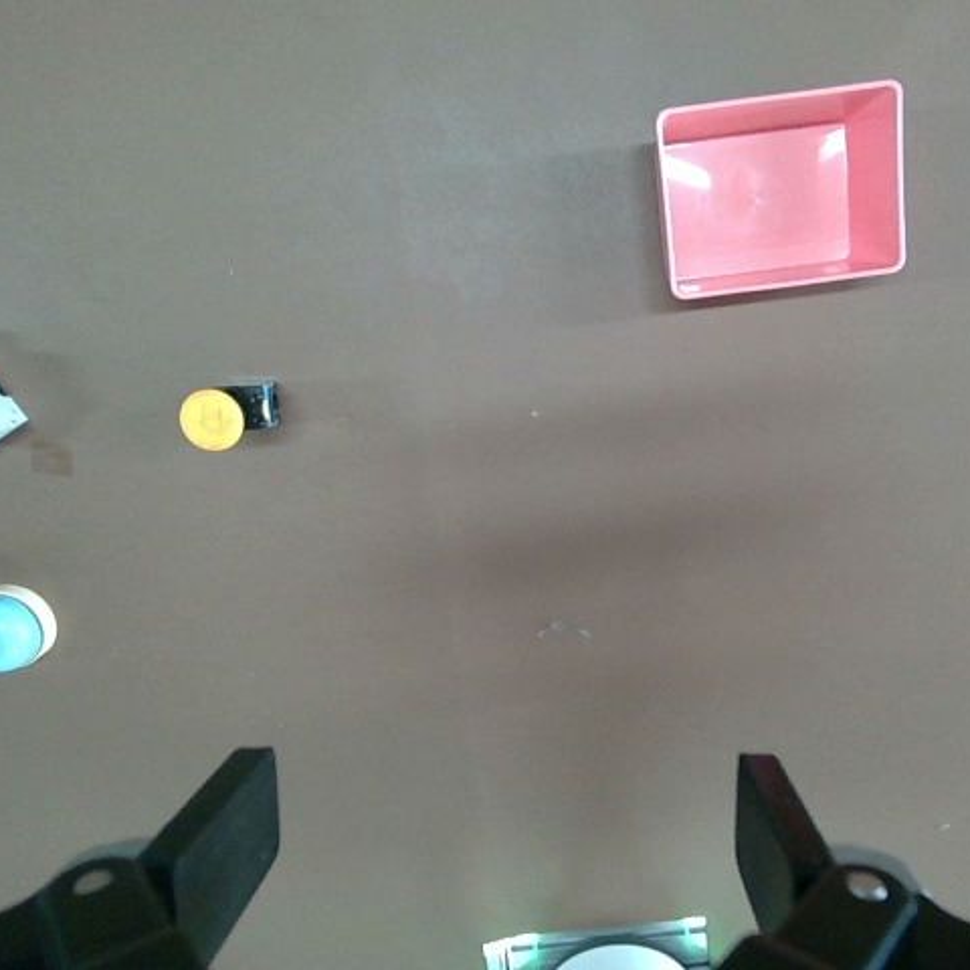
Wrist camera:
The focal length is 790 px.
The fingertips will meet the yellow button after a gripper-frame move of 20.8 cm to the left, 6.9 cm up and 33.0 cm forward.
